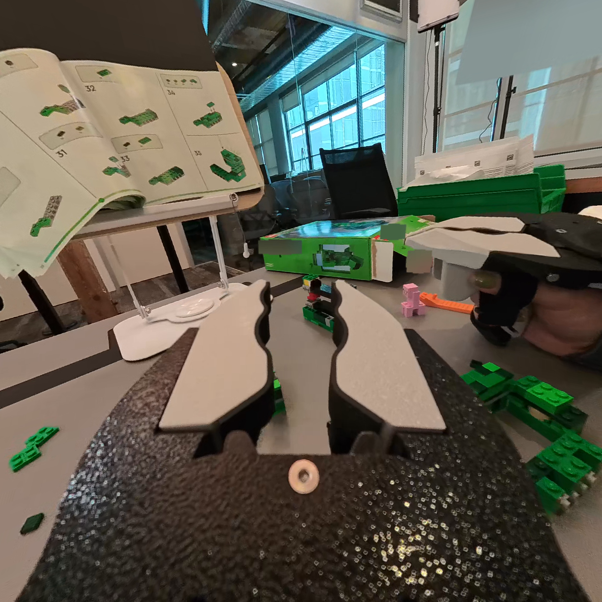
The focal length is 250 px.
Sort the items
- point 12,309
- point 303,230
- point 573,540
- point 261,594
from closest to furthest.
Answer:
point 261,594
point 573,540
point 303,230
point 12,309

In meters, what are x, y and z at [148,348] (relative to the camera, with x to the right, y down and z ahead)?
(-0.199, 0.062, 0.329)

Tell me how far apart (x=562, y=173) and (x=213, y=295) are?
2.599 feet

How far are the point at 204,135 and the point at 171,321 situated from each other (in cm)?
28.0

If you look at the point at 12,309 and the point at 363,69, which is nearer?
the point at 12,309

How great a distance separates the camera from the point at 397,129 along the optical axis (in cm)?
384.2

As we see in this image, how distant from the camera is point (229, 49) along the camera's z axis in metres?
4.039

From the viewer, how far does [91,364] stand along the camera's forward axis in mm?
319

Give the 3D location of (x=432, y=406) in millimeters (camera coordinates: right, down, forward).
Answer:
(35, 28, 67)

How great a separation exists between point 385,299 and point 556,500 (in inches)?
10.64

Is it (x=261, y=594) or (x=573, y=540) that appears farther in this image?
(x=573, y=540)

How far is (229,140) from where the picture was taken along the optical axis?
0.392 meters

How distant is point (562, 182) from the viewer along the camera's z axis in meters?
0.562

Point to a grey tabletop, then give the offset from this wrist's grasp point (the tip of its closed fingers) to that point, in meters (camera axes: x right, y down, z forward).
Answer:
(65, 358), offset (-0.321, 0.087, 0.200)

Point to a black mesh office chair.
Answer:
(355,182)

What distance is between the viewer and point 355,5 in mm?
2784

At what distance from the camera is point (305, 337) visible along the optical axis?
0.308 meters

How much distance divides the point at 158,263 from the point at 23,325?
146.3cm

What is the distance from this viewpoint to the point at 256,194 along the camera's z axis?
0.421 meters
